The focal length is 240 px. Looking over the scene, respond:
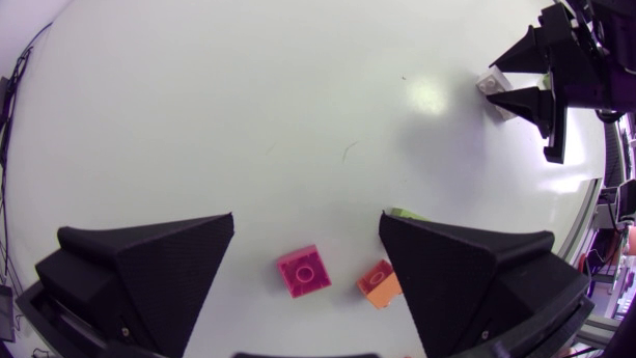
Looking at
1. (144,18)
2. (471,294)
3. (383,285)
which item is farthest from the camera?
(144,18)

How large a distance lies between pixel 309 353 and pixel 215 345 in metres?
0.092

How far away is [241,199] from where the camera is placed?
185mm

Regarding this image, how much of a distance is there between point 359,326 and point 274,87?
231 mm

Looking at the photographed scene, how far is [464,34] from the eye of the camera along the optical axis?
218mm

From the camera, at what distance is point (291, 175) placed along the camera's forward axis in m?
0.190

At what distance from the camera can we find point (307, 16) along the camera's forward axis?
0.655 feet

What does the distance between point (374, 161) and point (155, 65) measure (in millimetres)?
241

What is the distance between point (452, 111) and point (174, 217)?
286 mm

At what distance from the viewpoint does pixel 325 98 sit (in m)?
0.196

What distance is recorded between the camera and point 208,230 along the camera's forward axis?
0.088m

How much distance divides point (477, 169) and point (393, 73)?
13.3 cm

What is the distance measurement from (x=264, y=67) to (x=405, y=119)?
0.138m

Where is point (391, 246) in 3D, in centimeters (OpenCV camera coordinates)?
(3.5, 3.2, 10.4)

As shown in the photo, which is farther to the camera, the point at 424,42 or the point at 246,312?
the point at 424,42

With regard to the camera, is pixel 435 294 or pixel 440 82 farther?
pixel 440 82

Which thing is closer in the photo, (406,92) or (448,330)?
(448,330)

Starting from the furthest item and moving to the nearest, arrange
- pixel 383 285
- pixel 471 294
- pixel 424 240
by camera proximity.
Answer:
1. pixel 383 285
2. pixel 424 240
3. pixel 471 294

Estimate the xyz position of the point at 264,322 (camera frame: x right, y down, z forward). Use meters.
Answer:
(-0.046, 0.130, 0.181)

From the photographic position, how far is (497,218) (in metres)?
0.207

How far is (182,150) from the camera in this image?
182mm

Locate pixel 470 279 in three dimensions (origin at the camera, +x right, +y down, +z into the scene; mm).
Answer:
(43, 29, 52)

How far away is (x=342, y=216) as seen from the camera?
0.192m
